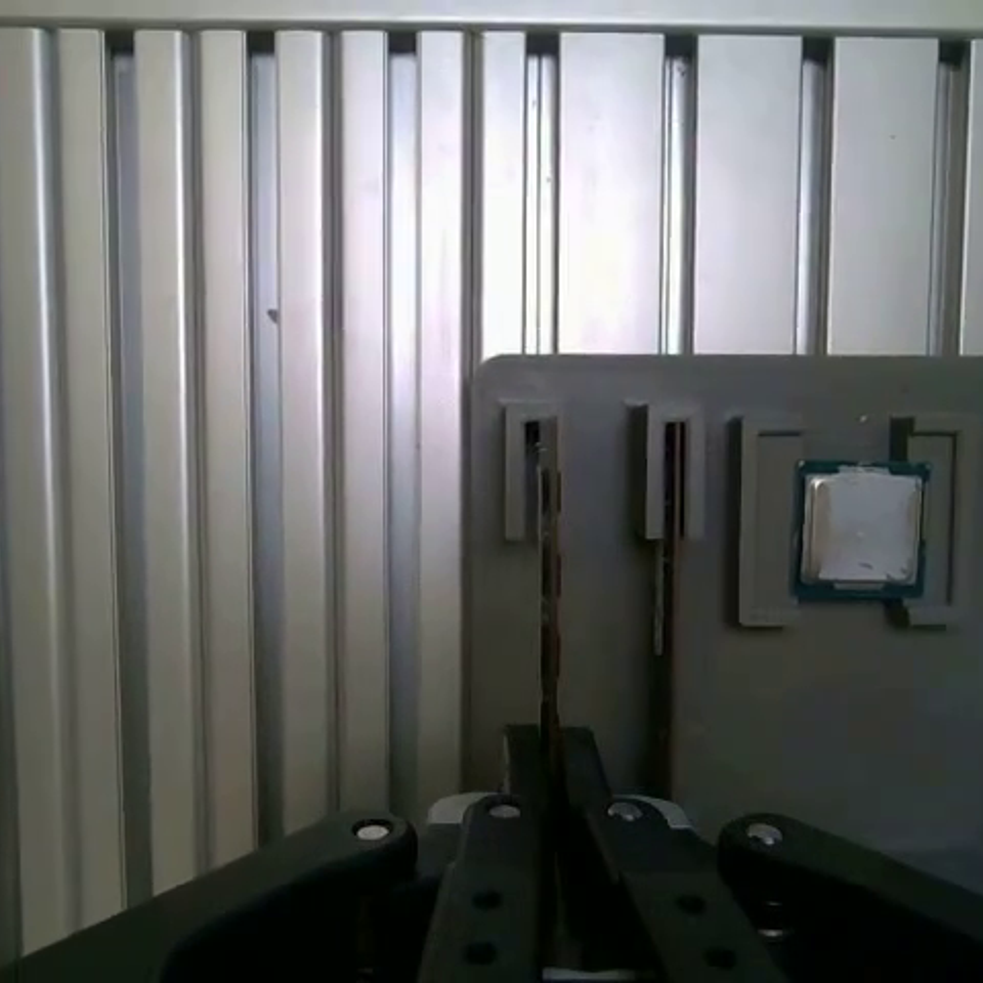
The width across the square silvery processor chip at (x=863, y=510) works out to 1.3 inches.
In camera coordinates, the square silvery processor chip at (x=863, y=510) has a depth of 8.5 inches.
